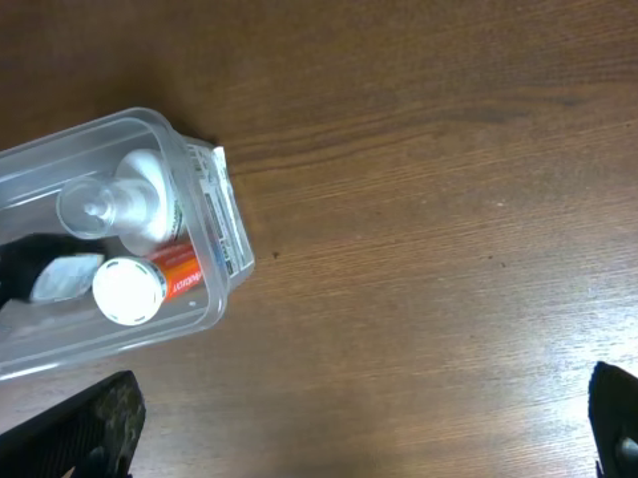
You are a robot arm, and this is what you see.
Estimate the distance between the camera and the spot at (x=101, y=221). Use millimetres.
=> 217 millimetres.
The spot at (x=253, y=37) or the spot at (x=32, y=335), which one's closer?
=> The spot at (x=253, y=37).
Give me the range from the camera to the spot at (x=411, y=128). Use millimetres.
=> 315 millimetres.
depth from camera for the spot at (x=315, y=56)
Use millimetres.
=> 321 millimetres.
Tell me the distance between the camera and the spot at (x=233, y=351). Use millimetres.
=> 368 millimetres.
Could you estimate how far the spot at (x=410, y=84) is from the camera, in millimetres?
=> 311 millimetres.
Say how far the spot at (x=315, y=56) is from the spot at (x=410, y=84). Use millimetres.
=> 73 millimetres.
